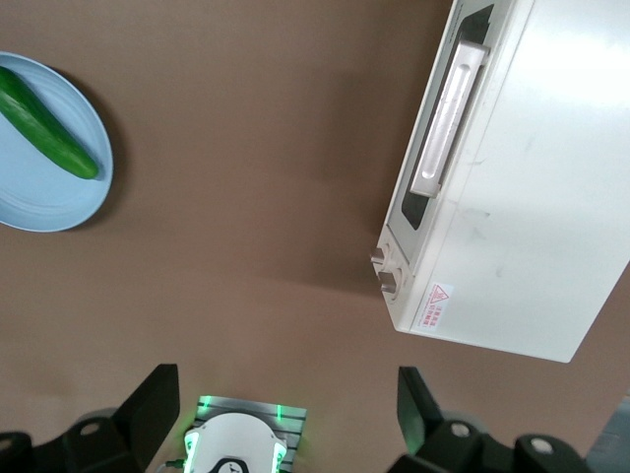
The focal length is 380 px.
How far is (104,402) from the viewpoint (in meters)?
0.677

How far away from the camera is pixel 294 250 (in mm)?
582

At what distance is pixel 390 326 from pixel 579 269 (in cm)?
32.5

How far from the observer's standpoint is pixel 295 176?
1.770ft

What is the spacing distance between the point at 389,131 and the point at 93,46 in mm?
392

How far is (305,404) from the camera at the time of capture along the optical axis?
698 mm

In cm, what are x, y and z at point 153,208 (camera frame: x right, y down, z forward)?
(-24.1, -4.1, 54.7)

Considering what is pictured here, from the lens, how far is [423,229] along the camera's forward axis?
378mm

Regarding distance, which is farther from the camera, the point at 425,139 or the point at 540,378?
the point at 540,378

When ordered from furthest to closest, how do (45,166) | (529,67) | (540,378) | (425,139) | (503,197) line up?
1. (540,378)
2. (45,166)
3. (425,139)
4. (503,197)
5. (529,67)

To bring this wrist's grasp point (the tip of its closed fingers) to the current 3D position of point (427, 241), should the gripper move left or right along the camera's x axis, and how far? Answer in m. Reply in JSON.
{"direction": "right", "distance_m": 0.113}

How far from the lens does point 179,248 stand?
572mm

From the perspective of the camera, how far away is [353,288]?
0.611m

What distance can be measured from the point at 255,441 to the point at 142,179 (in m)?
0.472

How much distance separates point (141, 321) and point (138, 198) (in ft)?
0.690

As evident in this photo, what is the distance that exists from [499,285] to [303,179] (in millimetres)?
292

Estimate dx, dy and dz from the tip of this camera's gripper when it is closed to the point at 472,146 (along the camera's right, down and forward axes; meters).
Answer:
(0.141, -0.131, 0.170)

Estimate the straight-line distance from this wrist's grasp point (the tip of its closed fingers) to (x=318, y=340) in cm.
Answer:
50.6

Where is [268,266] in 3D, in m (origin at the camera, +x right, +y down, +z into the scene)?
(-0.080, 0.046, 0.590)

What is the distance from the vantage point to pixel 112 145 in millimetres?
512

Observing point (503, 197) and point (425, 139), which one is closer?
point (503, 197)

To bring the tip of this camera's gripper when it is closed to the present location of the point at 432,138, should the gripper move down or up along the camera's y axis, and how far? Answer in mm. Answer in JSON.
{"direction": "up", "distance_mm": 142}

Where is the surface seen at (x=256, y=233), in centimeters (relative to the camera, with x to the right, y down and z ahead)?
(-9.4, -0.6, 56.8)

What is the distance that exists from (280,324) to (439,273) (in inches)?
13.28

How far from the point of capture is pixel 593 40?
29.6 centimetres

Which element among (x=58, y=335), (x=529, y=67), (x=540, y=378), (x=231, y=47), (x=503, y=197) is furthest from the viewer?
(x=540, y=378)

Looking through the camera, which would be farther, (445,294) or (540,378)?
(540,378)
